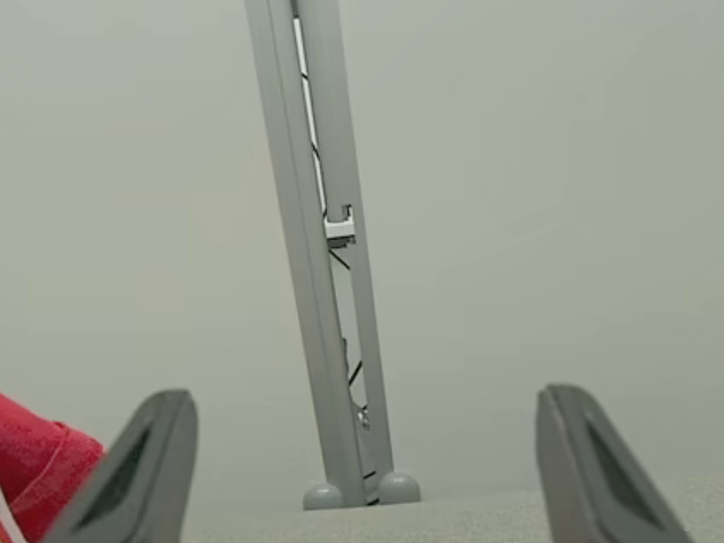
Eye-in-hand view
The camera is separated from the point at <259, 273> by 74.1 cm.
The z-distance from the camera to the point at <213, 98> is 70.8 cm.
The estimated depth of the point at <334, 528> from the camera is 47.1 cm.
